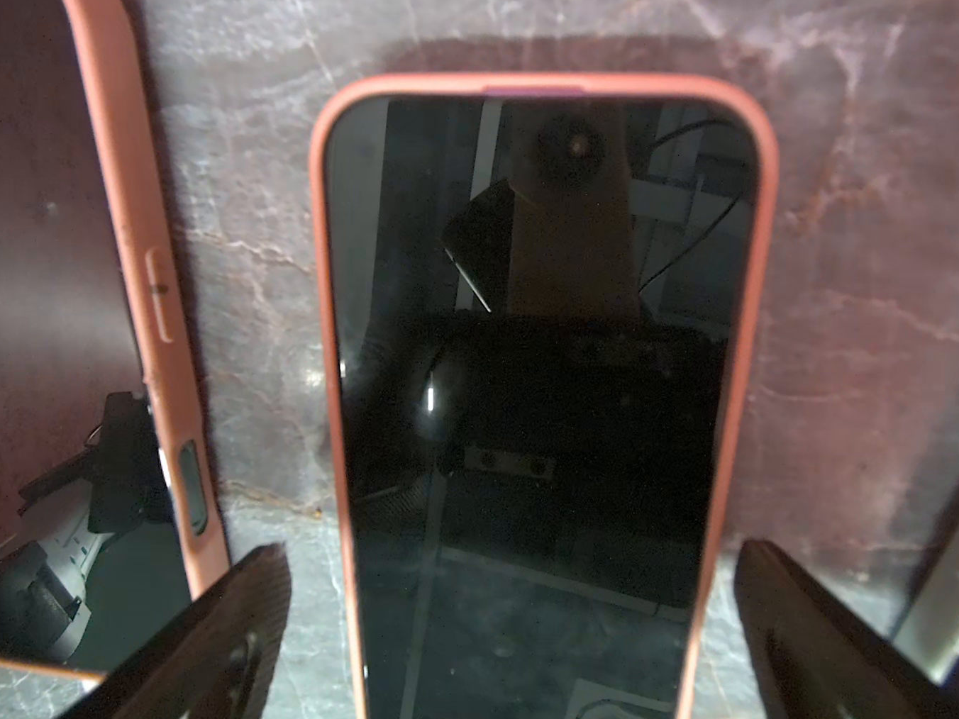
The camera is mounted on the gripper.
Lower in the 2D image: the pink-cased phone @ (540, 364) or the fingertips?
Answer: the fingertips
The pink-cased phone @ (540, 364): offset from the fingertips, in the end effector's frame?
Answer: right by 0.6 centimetres, up by 3.8 centimetres, forward by 1.3 centimetres
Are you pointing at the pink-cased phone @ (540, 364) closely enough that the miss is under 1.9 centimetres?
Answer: no
